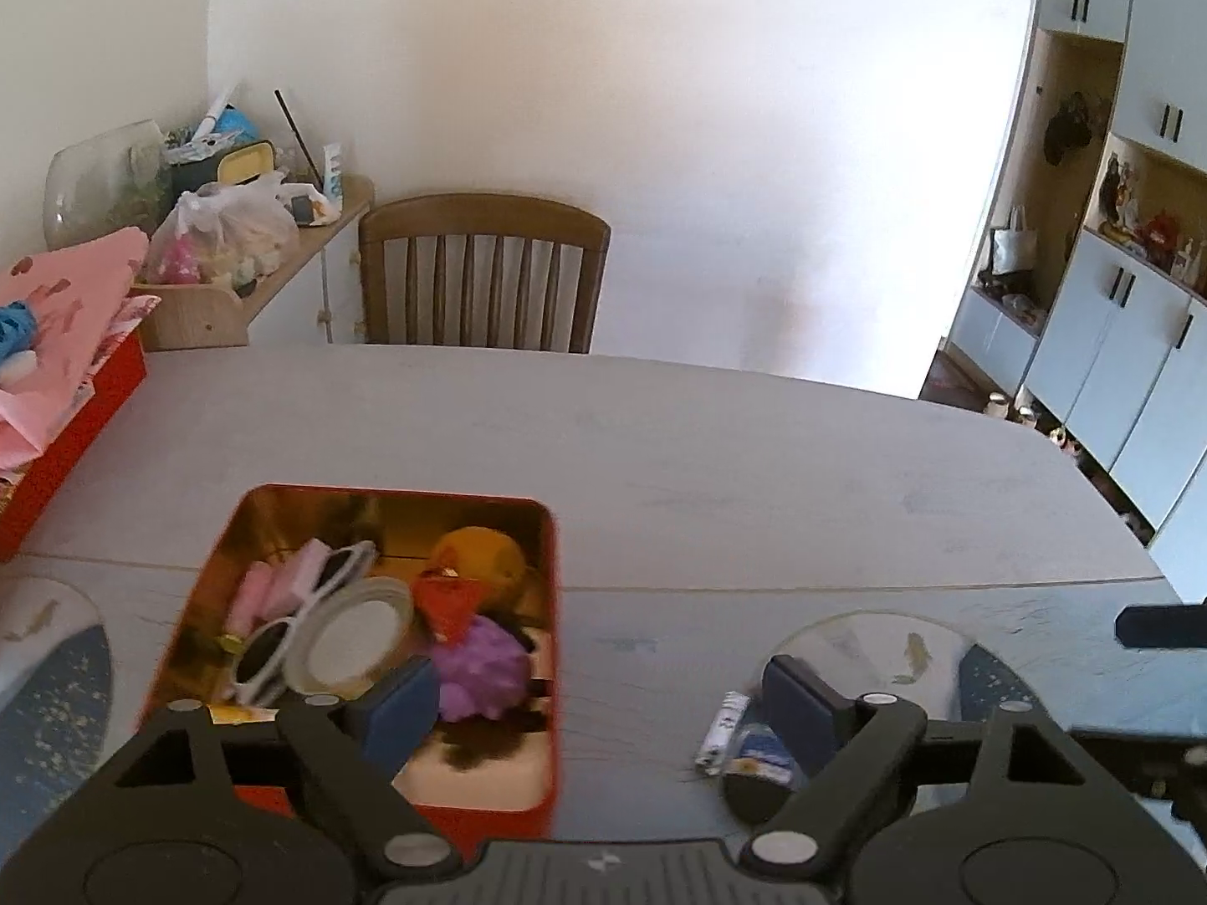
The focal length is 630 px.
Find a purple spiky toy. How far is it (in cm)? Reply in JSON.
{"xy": [483, 666], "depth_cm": 27.4}
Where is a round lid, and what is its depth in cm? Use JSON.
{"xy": [358, 641], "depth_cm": 28.4}
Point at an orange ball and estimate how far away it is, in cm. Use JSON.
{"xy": [479, 557], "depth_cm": 31.4}
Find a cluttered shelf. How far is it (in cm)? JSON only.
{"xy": [224, 201], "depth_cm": 58.0}
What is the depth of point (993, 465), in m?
0.57
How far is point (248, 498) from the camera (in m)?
0.32
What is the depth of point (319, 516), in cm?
34.5
